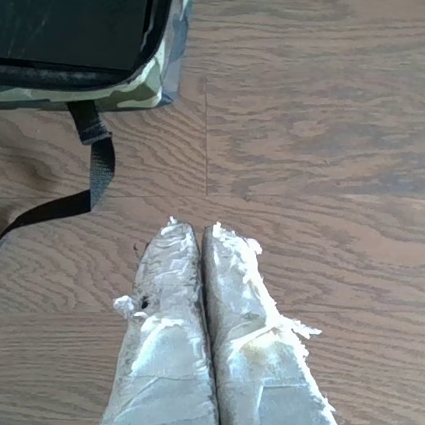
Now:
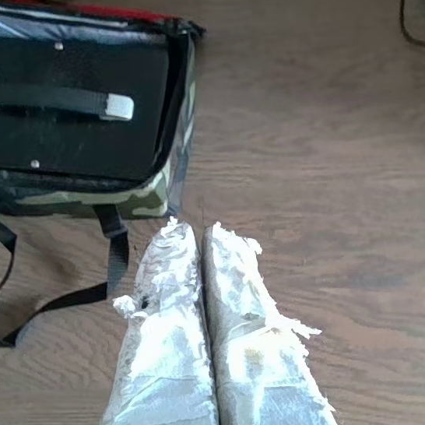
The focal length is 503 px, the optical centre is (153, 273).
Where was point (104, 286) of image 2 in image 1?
[87, 195]
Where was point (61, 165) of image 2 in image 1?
[19, 49]
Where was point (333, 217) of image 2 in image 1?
[368, 104]
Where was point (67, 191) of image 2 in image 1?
[29, 87]
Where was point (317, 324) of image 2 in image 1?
[338, 238]
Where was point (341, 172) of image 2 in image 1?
[383, 43]
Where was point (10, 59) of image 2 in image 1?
out of view
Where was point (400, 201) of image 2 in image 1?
out of view
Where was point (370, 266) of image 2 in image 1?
[407, 167]
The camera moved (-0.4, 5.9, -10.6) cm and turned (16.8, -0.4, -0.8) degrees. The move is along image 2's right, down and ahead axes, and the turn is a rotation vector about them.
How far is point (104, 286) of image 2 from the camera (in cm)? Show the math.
Same point in image 1: (87, 195)
Lens distortion: small
With the camera's turn undone = (87, 195) rotated by (-16.8, 0.4, 0.8) degrees = (91, 343)
Shift in y = 343 - 286 = 57 px
Pixels from centre = 343 - 273 = 70 px
Depth = (focal length × move down - pixels from centre × move ahead) / shift = (503 × 5.9 - 70 × (-10.6)) / 57 = (2967.7 - (-742)) / 57 = 3709.7 / 57 = 65.1 cm
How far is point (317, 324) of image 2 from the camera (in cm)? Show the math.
Same point in image 1: (338, 238)
Lens distortion: small
With the camera's turn undone = (338, 238) rotated by (-16.8, 0.4, 0.8) degrees = (346, 390)
Shift in y = 390 - 324 = 66 px
Pixels from centre = 390 - 273 = 117 px
Depth = (focal length × move down - pixels from centre × move ahead) / shift = (503 × 5.9 - 117 × (-10.6)) / 66 = (2967.7 - (-1240.2)) / 66 = 4207.9 / 66 = 63.8 cm
